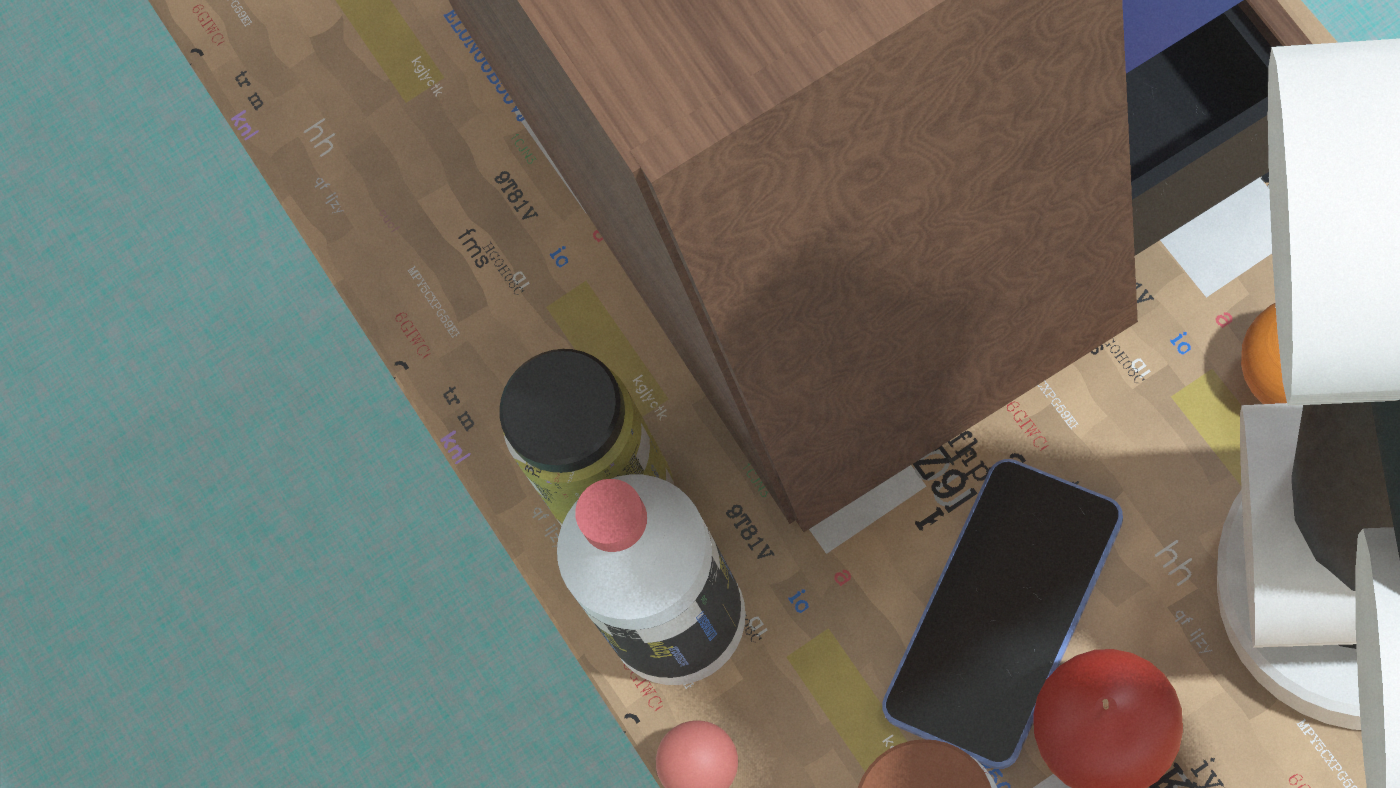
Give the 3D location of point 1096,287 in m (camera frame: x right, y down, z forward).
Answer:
(0.190, -0.051, 1.323)

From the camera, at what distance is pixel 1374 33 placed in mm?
2389

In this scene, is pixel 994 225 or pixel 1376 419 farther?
pixel 994 225

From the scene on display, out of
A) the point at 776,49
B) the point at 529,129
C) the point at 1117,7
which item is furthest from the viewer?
the point at 529,129

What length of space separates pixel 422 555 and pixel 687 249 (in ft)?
4.422

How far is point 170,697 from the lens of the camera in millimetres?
2361

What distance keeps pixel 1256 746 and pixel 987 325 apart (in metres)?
0.239

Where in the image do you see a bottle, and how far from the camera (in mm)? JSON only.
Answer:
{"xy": [651, 578], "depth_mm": 1244}

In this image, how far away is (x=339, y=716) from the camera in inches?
91.71

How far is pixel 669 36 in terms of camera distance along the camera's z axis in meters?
1.014

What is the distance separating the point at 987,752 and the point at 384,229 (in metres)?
0.434

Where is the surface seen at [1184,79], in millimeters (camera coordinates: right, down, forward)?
(249, -161, 1417)

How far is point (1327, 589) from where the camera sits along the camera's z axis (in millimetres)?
1191

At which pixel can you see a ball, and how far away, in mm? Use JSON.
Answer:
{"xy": [696, 757], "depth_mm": 1314}

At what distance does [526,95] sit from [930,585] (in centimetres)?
31.2

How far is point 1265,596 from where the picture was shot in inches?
47.09

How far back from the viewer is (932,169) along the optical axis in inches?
43.83

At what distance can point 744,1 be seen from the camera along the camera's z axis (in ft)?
3.326

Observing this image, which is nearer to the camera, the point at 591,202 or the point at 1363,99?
the point at 1363,99
